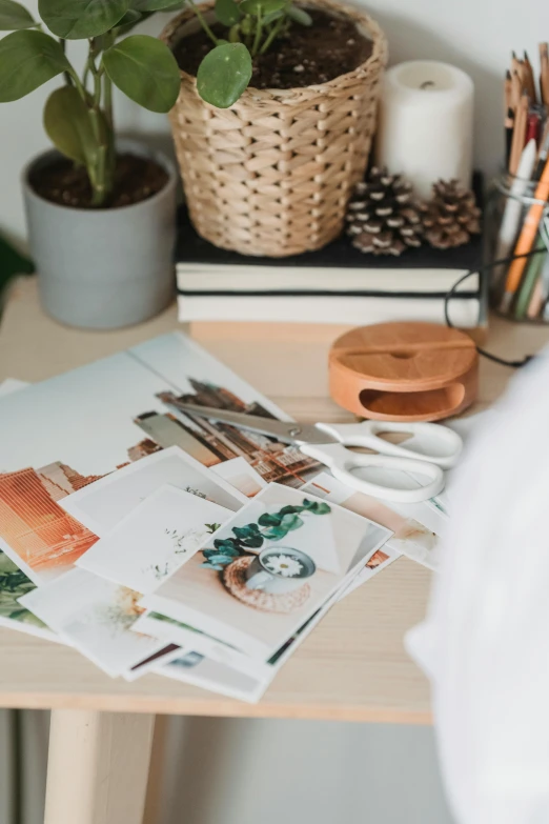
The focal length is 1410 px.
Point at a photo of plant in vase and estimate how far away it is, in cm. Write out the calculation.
Location: (267, 570)
Opposite edges: (168, 617), (368, 520)
Size in pixels = √((368 - 168)² + (617 - 520)²) = 222 px
Physical size ≈ 14.6 cm
Depth = focal length × physical size / size in pixels = 1410 × 14.6 / 222 = 92.7 cm
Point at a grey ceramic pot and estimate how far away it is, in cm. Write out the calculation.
Location: (103, 253)
Opposite edges: (38, 282), (175, 223)
Size in pixels = √((175 - 38)² + (282 - 223)²) = 149 px
Physical size ≈ 11.9 cm
Depth = focal length × physical size / size in pixels = 1410 × 11.9 / 149 = 112.6 cm
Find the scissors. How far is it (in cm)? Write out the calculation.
Location: (361, 468)
Opposite edges: (178, 409), (447, 468)
Size in pixels = √((447 - 178)² + (468 - 409)²) = 275 px
Physical size ≈ 19.7 cm
Depth = focal length × physical size / size in pixels = 1410 × 19.7 / 275 = 101.0 cm
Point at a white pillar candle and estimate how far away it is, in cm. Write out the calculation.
Location: (426, 123)
Opposite edges: (423, 60), (429, 196)
Size in pixels = √((429 - 423)² + (196 - 60)²) = 136 px
Physical size ≈ 10.9 cm
Depth = focal length × physical size / size in pixels = 1410 × 10.9 / 136 = 113.0 cm
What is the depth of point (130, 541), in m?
0.945
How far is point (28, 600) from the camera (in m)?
0.908
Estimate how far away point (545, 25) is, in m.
1.144
